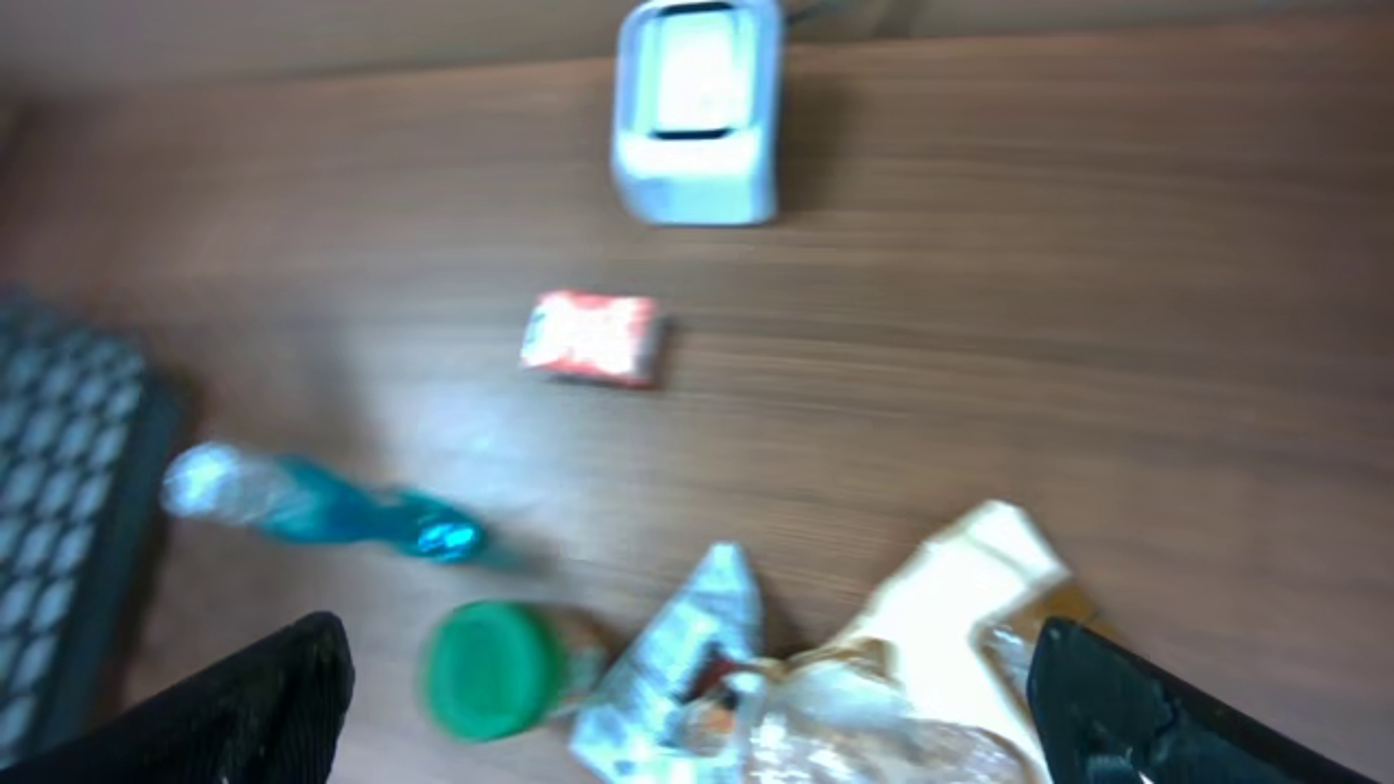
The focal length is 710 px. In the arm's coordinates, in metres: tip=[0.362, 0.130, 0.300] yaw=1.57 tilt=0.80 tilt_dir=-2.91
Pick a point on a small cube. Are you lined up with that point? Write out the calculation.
Small cube: pixel (593, 329)
Going straight down, the gripper lands at: (824, 645)
Error right in the image ≈ -0.131 m
Error up in the image ≈ 0.187 m
Image right, in the arm's axes = (cos(yaw), sin(yaw)) = (cos(1.57), sin(1.57)) = (0.001, 1.000)
Image up, in the arm's axes = (-sin(yaw), cos(yaw)) = (-1.000, 0.001)
Move = error right · image right + error up · image up = -0.131 · (0.001, 1.000) + 0.187 · (-1.000, 0.001) = (-0.187, -0.131) m
Target = tip + move = (0.362, 0.130) + (-0.187, -0.131) = (0.175, -0.001) m
Length of the move = √((-0.187)² + (-0.131)²) = 0.228 m
Lined up (within 0.02 m)? 0.228 ≥ 0.02, so no
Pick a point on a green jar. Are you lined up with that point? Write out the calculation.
Green jar: pixel (515, 654)
Going straight down, the gripper lands at: (824, 645)
Error right in the image ≈ -0.142 m
Error up in the image ≈ -0.005 m
Image right, in the arm's axes = (cos(yaw), sin(yaw)) = (cos(1.57), sin(1.57)) = (0.001, 1.000)
Image up, in the arm's axes = (-sin(yaw), cos(yaw)) = (-1.000, 0.001)
Move = error right · image right + error up · image up = -0.142 · (0.001, 1.000) + (-0.005) · (-1.000, 0.001) = (0.005, -0.142) m
Target = tip + move = (0.362, 0.130) + (0.005, -0.142) = (0.367, -0.012) m
Length of the move = √(0.005² + (-0.142)²) = 0.142 m
Lined up (within 0.02 m)? 0.142 ≥ 0.02, so no
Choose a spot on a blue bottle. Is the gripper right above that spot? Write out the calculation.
Blue bottle: pixel (273, 493)
Going straight down, the gripper lands at: (824, 645)
Error right in the image ≈ -0.235 m
Error up in the image ≈ 0.064 m
Image right, in the arm's axes = (cos(yaw), sin(yaw)) = (cos(1.57), sin(1.57)) = (0.001, 1.000)
Image up, in the arm's axes = (-sin(yaw), cos(yaw)) = (-1.000, 0.001)
Move = error right · image right + error up · image up = -0.235 · (0.001, 1.000) + 0.064 · (-1.000, 0.001) = (-0.064, -0.235) m
Target = tip + move = (0.362, 0.130) + (-0.064, -0.235) = (0.298, -0.105) m
Length of the move = √((-0.064)² + (-0.235)²) = 0.244 m
Lined up (within 0.02 m)? 0.244 ≥ 0.02, so no
